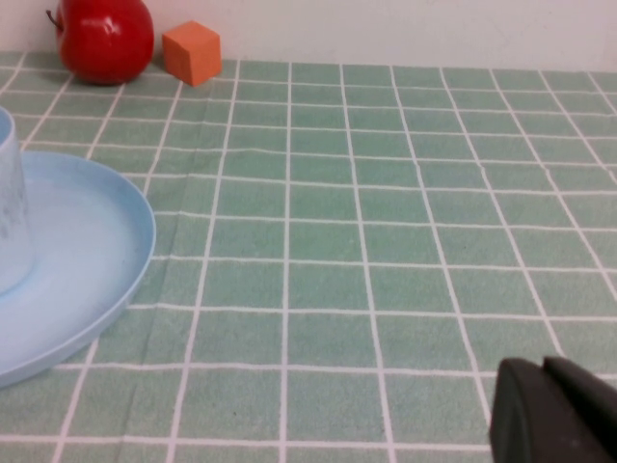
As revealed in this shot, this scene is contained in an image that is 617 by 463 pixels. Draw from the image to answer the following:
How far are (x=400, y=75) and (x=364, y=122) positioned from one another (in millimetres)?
109

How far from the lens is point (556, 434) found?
0.084 meters

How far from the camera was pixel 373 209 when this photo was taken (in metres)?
0.408

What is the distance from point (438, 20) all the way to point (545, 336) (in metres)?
0.359

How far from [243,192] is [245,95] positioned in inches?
6.07

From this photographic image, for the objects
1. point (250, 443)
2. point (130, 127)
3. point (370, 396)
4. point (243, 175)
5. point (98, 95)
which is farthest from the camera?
point (98, 95)

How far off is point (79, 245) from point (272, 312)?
0.128m

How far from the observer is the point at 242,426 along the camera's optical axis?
27.1cm

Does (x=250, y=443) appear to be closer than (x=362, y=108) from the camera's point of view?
Yes

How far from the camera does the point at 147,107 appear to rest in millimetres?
503

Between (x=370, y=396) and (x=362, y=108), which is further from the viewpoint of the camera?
(x=362, y=108)

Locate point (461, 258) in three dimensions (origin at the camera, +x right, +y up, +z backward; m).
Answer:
(0.103, -0.013, -0.376)

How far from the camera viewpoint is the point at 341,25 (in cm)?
56.9

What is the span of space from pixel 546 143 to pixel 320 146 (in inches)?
7.62

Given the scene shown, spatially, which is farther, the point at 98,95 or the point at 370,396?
the point at 98,95

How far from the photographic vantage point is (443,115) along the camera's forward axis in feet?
1.721

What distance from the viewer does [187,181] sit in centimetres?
42.0

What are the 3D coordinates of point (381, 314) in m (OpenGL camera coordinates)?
(0.046, -0.044, -0.332)

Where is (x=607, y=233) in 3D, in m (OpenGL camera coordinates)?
(0.212, 0.003, -0.407)

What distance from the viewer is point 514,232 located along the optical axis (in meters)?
0.400

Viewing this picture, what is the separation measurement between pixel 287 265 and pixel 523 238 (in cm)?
16.4

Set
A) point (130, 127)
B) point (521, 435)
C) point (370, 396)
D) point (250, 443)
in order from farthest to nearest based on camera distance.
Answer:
point (130, 127) → point (370, 396) → point (250, 443) → point (521, 435)

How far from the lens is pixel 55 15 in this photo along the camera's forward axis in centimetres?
55.1
